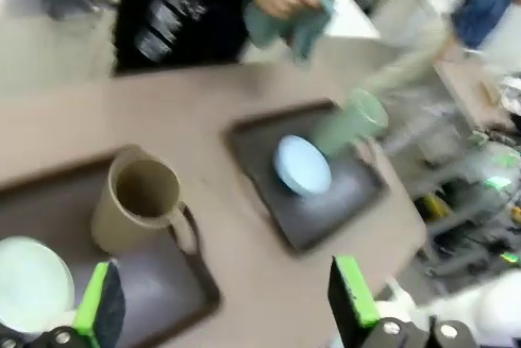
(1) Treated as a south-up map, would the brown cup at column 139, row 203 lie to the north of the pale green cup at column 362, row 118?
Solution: yes
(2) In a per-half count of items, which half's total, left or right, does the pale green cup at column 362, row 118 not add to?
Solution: left
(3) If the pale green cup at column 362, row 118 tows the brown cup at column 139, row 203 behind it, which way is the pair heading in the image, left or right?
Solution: right
